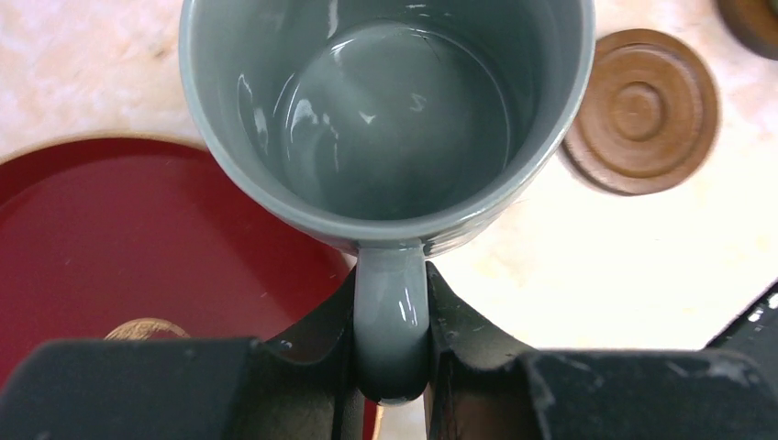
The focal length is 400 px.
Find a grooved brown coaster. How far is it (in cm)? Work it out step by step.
Position in the image: (639, 141)
Endpoints: (621, 192), (673, 37)
Apparent span = √((673 - 621)² + (192 - 37)²) = 163 px
Actual span ≈ 11.1 cm
Distance from the camera = focal length · actual span / apparent span = 400 · 11.1 / 163 = 27.2 cm
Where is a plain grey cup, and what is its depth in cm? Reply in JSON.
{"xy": [384, 109], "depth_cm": 13.1}
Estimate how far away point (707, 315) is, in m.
0.27
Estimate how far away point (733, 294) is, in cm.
27.2
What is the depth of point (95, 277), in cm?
25.2
